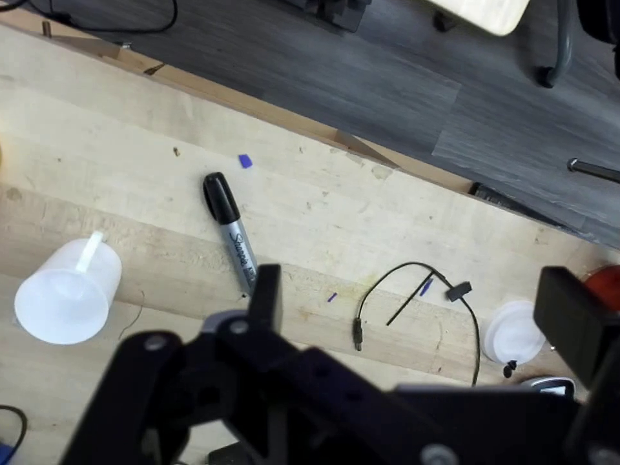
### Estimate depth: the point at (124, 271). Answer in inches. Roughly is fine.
~19 in.

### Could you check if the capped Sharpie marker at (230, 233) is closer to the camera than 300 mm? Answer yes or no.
No.

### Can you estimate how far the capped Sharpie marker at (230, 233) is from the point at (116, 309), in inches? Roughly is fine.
~6 in.

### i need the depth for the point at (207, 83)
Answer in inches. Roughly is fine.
~49 in.

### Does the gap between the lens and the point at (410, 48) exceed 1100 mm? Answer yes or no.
Yes.

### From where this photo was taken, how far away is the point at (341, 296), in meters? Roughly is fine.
~0.54 m.

